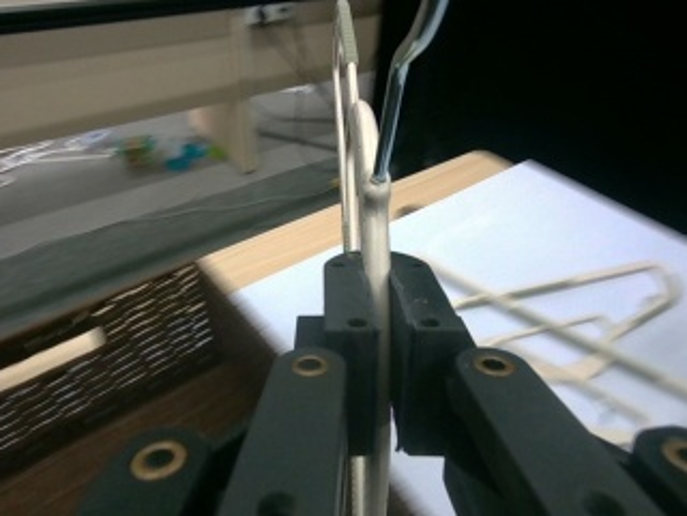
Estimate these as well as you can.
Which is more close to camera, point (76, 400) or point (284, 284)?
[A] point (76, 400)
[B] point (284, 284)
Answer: [A] point (76, 400)
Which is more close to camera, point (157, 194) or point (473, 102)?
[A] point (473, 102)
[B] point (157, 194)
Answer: [A] point (473, 102)
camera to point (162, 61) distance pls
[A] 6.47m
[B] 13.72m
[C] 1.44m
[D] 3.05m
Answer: [C] 1.44m
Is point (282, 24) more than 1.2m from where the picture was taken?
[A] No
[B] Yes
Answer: [B] Yes
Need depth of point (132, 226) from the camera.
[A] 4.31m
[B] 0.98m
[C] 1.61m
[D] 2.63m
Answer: [C] 1.61m
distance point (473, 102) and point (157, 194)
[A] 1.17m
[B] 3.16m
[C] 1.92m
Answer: [A] 1.17m
